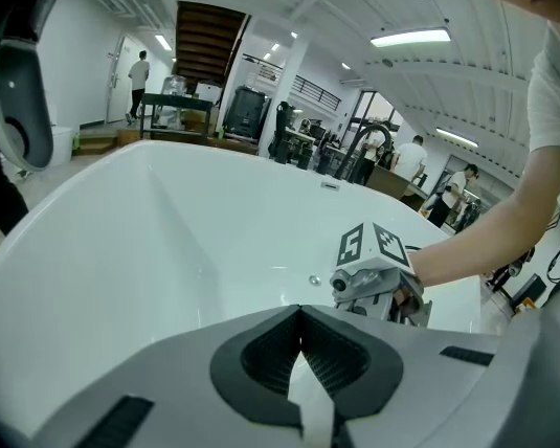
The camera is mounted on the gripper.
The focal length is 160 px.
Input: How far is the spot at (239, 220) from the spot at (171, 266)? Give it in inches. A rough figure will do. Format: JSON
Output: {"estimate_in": 11}
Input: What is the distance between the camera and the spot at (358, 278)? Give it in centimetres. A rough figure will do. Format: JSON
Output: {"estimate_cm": 17}
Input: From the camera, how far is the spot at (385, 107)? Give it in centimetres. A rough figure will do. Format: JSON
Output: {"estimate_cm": 478}
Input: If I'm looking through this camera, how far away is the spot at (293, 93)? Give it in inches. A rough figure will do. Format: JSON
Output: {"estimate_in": 208}
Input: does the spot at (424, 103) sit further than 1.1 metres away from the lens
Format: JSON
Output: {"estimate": true}
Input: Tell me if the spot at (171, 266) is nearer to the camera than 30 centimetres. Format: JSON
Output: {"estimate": false}
